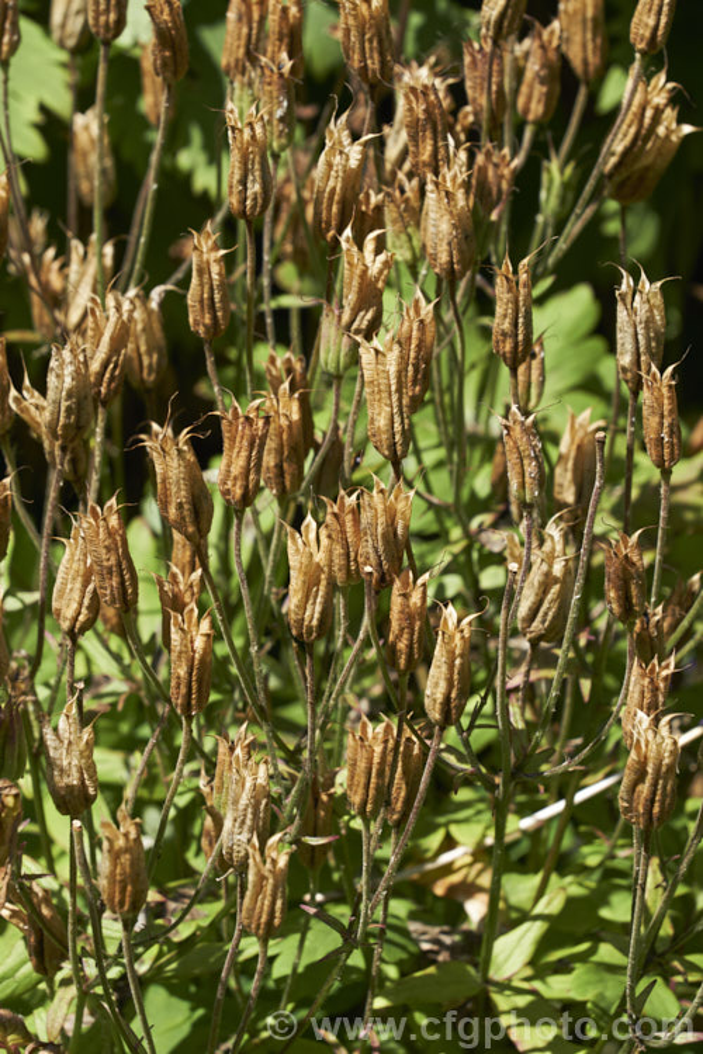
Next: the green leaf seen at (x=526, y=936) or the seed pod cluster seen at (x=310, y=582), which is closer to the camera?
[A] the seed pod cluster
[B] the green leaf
A
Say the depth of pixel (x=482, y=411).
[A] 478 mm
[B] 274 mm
A
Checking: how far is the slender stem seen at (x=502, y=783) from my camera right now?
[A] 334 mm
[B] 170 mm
A
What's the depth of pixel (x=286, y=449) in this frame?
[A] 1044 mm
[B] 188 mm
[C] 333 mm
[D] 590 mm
C
